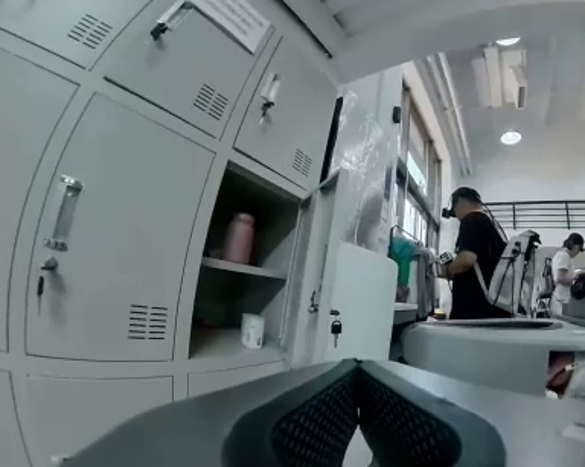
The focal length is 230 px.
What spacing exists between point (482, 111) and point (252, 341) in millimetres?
6200

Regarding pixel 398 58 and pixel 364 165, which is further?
pixel 398 58

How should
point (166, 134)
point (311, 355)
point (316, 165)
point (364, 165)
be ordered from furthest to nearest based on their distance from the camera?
point (364, 165) > point (316, 165) > point (166, 134) > point (311, 355)

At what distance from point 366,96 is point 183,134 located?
2.00 meters

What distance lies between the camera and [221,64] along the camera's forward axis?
0.49 metres

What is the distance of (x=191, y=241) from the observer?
45.8cm

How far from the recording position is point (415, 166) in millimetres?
3873

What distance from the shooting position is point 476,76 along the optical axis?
10.412ft

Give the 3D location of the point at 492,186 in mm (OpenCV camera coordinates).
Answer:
(5123, -1392, 4506)

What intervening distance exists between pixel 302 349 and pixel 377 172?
89.7 centimetres

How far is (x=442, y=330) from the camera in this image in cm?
8.5

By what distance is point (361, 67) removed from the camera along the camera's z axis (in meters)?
1.50

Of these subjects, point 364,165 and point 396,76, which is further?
point 396,76

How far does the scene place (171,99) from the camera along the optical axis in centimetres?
42.7

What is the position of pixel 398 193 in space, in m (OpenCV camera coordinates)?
(1.557, -0.627, 3.185)

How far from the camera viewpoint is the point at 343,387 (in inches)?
3.33

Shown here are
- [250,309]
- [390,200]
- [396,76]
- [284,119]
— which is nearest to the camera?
[284,119]

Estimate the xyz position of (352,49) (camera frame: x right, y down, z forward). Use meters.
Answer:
(0.346, -1.349, 1.404)

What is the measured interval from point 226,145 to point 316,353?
18.29 inches

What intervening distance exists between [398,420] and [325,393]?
0.094 feet

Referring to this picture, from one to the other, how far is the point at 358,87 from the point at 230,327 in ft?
6.77

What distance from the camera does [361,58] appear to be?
4.683 ft

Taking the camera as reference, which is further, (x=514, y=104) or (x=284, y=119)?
(x=514, y=104)
